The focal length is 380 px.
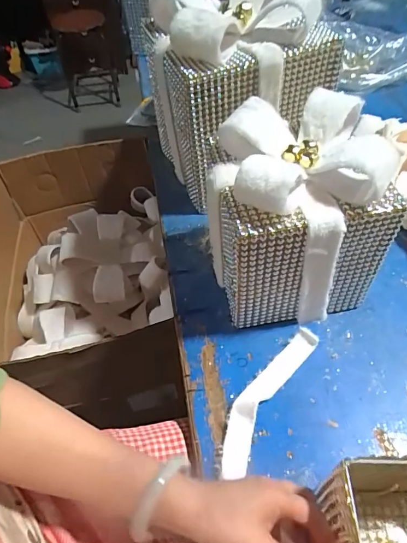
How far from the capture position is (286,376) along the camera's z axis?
52.3 centimetres

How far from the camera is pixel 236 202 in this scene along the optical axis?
0.456 m

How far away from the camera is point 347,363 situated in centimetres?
54.2

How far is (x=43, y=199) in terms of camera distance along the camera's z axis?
4.518 ft

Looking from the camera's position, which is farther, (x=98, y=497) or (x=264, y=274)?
(x=264, y=274)

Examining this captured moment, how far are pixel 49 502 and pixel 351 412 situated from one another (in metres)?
0.366

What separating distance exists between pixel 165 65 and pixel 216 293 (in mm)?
399

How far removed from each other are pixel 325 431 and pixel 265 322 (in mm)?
165

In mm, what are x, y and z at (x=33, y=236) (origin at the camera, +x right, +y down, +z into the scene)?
(-653, -136, 1480)

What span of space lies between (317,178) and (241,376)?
281 millimetres

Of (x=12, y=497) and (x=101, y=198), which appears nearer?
(x=12, y=497)

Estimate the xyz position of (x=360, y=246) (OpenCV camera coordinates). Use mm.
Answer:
(199, -32, 484)

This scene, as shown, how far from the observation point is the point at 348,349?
1.814 ft

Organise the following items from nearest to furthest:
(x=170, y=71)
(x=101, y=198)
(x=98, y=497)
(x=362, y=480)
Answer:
(x=98, y=497)
(x=362, y=480)
(x=170, y=71)
(x=101, y=198)

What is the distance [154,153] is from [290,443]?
94.9cm

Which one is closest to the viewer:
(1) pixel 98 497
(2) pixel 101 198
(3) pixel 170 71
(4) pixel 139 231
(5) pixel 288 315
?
(1) pixel 98 497

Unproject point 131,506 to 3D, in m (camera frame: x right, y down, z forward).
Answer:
(-0.059, 0.193, 0.322)

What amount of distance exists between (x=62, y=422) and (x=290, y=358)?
30.9cm

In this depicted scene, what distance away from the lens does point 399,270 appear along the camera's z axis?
0.648 metres

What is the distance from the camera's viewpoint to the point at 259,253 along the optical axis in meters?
0.449

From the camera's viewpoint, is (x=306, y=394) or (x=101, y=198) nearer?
(x=306, y=394)

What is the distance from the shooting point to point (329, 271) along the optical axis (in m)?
0.486

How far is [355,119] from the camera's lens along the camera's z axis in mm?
521
